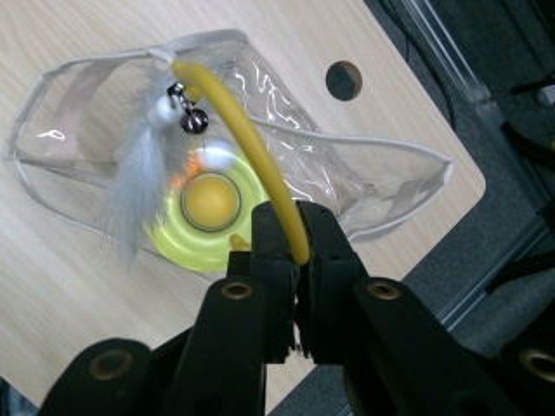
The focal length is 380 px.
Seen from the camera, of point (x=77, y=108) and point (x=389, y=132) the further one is point (x=389, y=132).
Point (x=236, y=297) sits 71 mm from the camera.
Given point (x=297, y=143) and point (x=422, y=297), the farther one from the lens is point (x=422, y=297).
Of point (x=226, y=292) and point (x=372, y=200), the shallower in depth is point (x=226, y=292).
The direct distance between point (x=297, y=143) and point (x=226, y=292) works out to 400 mm.
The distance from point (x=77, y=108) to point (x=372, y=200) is 351 mm.
